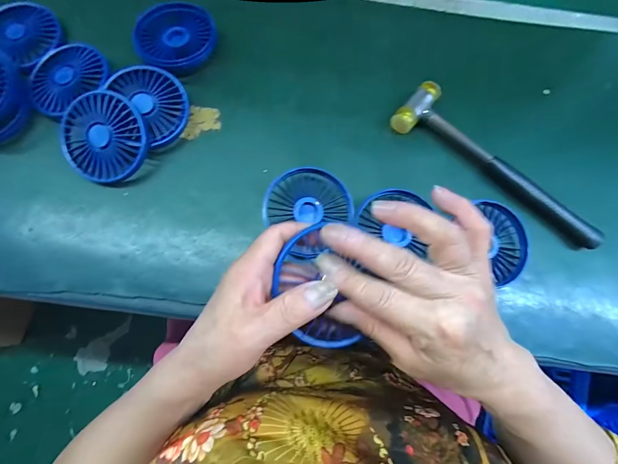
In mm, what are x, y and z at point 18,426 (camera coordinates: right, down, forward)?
(-797, 534, 809)

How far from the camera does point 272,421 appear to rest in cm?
20.6

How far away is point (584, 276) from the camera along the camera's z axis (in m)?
0.338

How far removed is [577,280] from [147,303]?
1.432 feet

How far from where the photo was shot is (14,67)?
323 mm

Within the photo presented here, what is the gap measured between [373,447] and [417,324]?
0.095 meters

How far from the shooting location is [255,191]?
1.067 feet

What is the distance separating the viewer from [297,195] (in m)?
0.317

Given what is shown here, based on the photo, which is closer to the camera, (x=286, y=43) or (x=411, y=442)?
(x=411, y=442)

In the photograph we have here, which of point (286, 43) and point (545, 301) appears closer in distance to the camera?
point (545, 301)

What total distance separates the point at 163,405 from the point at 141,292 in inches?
5.08

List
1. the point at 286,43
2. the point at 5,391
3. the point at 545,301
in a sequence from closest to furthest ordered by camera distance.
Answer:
1. the point at 545,301
2. the point at 286,43
3. the point at 5,391

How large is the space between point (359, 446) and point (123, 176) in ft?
1.030

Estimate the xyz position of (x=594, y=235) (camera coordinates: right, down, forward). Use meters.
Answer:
(0.284, 0.004, 0.329)

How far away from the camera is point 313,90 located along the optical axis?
369 millimetres

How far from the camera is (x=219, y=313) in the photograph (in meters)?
0.186

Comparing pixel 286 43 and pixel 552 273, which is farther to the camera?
pixel 286 43

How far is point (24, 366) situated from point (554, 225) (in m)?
1.254

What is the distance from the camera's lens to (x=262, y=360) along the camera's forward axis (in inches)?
13.29

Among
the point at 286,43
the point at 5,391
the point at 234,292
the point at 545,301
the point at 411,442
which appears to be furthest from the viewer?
the point at 5,391

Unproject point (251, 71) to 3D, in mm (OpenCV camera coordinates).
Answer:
(-67, -185, 362)

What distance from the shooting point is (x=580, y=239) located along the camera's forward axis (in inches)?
13.12

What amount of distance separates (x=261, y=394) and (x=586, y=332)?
323mm
